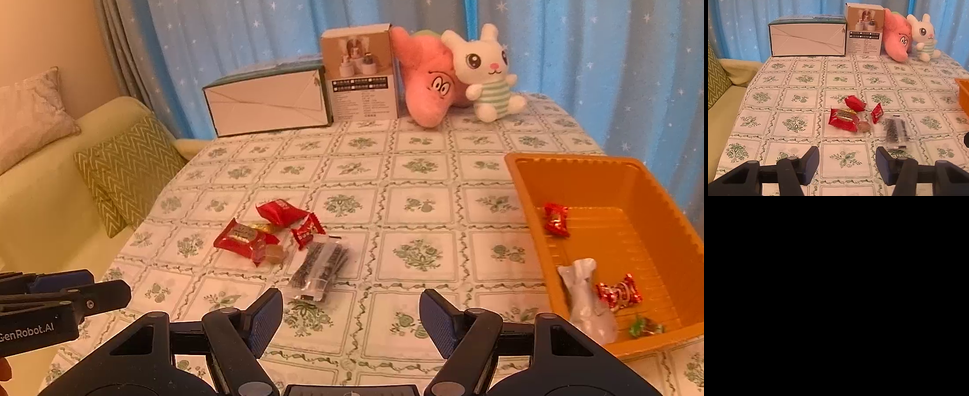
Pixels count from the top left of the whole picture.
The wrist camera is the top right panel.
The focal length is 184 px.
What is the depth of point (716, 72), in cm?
93.2
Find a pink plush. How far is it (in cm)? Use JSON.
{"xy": [895, 35], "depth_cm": 64.6}
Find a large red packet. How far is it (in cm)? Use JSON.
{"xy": [843, 119], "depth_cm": 35.0}
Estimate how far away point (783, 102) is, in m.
0.422
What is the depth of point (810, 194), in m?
0.252
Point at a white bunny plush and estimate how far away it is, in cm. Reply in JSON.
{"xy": [923, 37], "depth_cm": 61.8}
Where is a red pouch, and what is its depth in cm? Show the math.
Location: (854, 103)
Edges: (845, 97), (864, 110)
Size in the image = √((864 − 845)² + (110 − 97)²) = 23 px
Actual size ≈ 4.9 cm
Distance from the camera = focal length × actual size / size in the image = 184 × 4.9 / 23 = 39.2 cm
